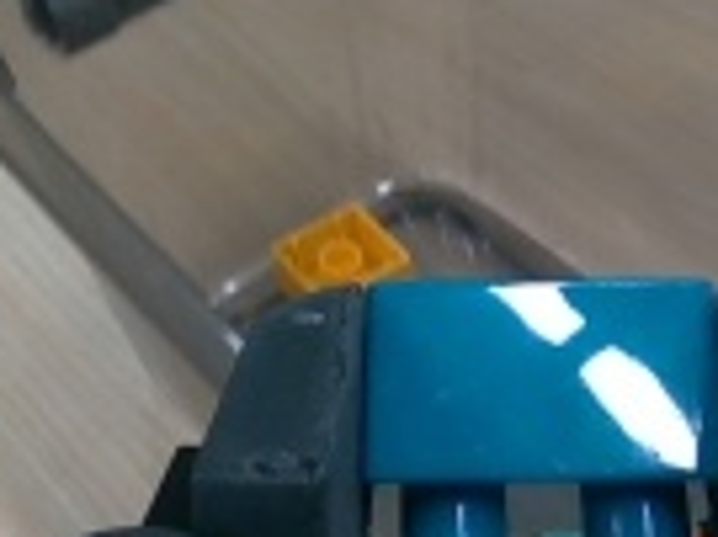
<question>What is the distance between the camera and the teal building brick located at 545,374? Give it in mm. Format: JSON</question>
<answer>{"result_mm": 94}</answer>
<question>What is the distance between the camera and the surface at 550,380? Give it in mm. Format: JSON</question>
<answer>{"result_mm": 93}</answer>
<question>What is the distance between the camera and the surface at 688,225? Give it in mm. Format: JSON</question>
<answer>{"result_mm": 324}</answer>
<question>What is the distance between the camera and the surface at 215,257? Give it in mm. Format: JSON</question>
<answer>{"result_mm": 377}</answer>
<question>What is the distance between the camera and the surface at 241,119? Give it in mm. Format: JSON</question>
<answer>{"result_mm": 358}</answer>
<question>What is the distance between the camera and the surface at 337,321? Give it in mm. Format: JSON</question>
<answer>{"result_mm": 93}</answer>
